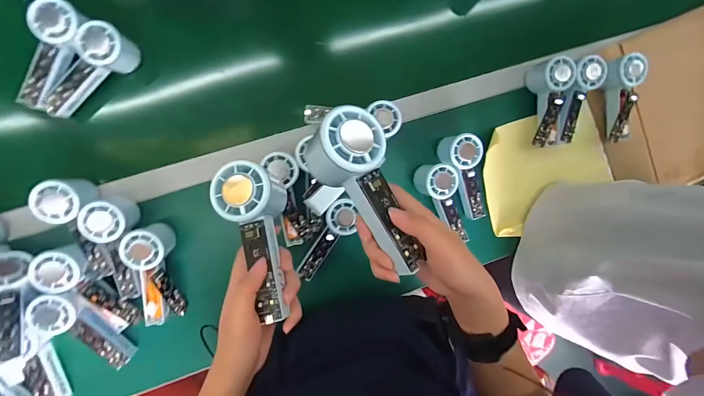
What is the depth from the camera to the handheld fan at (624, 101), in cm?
59.2
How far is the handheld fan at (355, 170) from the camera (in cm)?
29.0
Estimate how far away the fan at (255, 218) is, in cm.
31.3
